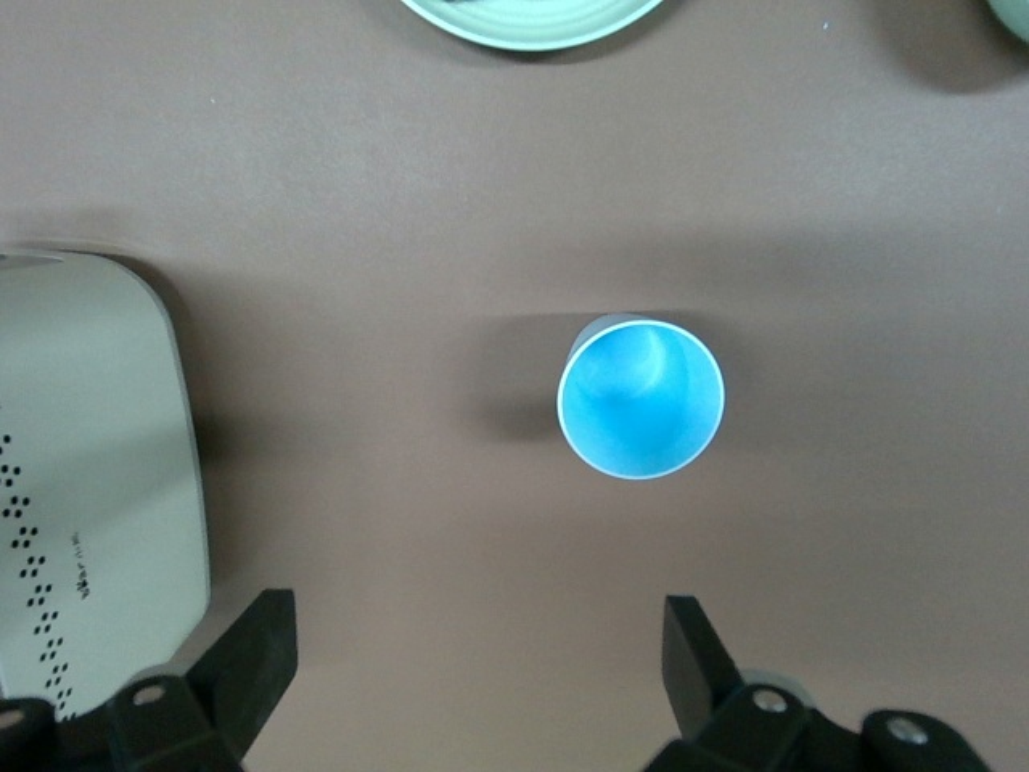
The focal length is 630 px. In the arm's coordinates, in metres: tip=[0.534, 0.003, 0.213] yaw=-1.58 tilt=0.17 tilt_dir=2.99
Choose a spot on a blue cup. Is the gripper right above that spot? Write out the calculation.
Blue cup: at (640, 393)
Going straight down, the gripper lands at: (510, 404)
Gap right in the image: about 0.076 m
Gap up in the image: about 0.009 m
Image right, in the arm's axes = (cos(yaw), sin(yaw)) = (cos(-1.58), sin(-1.58)) = (-0.009, -1.000)
Image up, in the arm's axes = (-sin(yaw), cos(yaw)) = (1.000, -0.009)
Move = gap right * image right + gap up * image up = 0.076 * (-0.009, -1.000) + 0.009 * (1.000, -0.009) = (0.008, -0.076) m
Target = tip + move = (0.534, 0.003) + (0.008, -0.076) = (0.542, -0.073) m
Length of the move = sqrt(0.008^2 + (-0.076)^2) = 0.076 m
Lined up (within 0.02 m)? 0.076 >= 0.02, so no
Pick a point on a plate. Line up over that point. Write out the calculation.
Plate: at (516, 24)
Going straight down, the gripper lands at: (510, 404)
Gap right in the image: about 0.008 m
Gap up in the image: about 0.201 m
Image right, in the arm's axes = (cos(yaw), sin(yaw)) = (cos(-1.58), sin(-1.58)) = (-0.009, -1.000)
Image up, in the arm's axes = (-sin(yaw), cos(yaw)) = (1.000, -0.009)
Move = gap right * image right + gap up * image up = 0.008 * (-0.009, -1.000) + 0.201 * (1.000, -0.009) = (0.201, -0.010) m
Target = tip + move = (0.534, 0.003) + (0.201, -0.010) = (0.735, -0.007) m
Length of the move = sqrt(0.201^2 + (-0.010)^2) = 0.201 m
Lined up before moving (within 0.02 m)? 0.201 >= 0.02, so no
